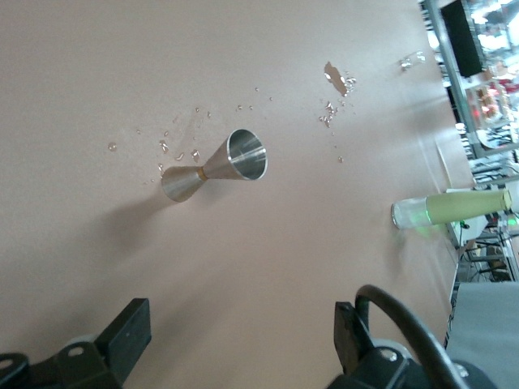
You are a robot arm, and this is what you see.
Left/right offset of the jigger at <240, 158> with respect to the end effector (cm)? Answer: Left: 1.0 cm
From the fingertips, how far forward (along the gripper axis) is the jigger at <240, 158> (cm)? Answer: 13.9 cm
